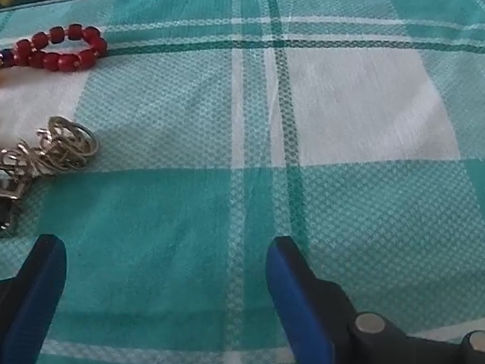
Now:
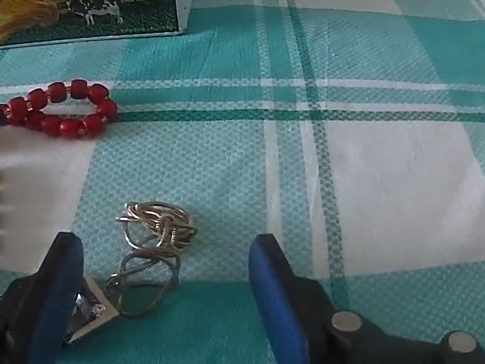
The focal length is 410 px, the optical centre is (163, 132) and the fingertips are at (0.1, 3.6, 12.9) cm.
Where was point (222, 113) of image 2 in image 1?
[197, 45]
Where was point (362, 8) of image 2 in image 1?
out of view
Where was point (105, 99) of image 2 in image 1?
[97, 38]
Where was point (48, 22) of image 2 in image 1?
out of view
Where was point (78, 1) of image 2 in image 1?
out of view
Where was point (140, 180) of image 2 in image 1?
[125, 97]
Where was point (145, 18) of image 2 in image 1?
out of view
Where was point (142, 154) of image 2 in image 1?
[128, 78]
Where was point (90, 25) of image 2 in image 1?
out of view
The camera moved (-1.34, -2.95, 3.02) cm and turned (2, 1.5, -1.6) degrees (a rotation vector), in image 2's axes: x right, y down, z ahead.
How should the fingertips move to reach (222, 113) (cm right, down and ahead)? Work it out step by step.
Match in image 1: (197, 45)
Lens distortion: small
Corrected for the turn = (197, 45) rotated by (-2, -1.5, 1.6) degrees = (188, 61)
Shift in y = 61 - 113 = -52 px
Pixels from centre = 61 - 132 = -71 px
Depth = (focal length * move down - pixels from centre * move ahead) / shift = (410 * (-2.95) - (-71) * 3.02) / (-52) = (-1209.5 - (-214.42)) / (-52) = -995.08 / (-52) = 19.1 cm
Right of the camera = (x - centre x) * depth / focal length = (222 - 163) * 19.1 / 410 = 2.7 cm
Down from the camera = (y - centre y) * depth / focal length = (113 - 132) * 19.1 / 410 = -0.9 cm
Offset = (right, down, depth) - fingertips = (2.7, -0.9, 19.1) - (0.1, 3.6, 12.9) = (2.6, -4.5, 6.2) cm
Would the fingertips close on that exact spot? no
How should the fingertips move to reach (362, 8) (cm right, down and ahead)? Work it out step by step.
Match in image 1: out of view, so can't triangulate
Depth by eye ≈ 23.6 cm
Right of the camera ≈ 12.9 cm
Down from the camera ≈ -8.1 cm
Offset = (right, down, depth) - fingertips = (12.9, -8.1, 23.6) - (0.1, 3.6, 12.9) = (12.8, -11.7, 10.7) cm
Would the fingertips close on that exact spot? no
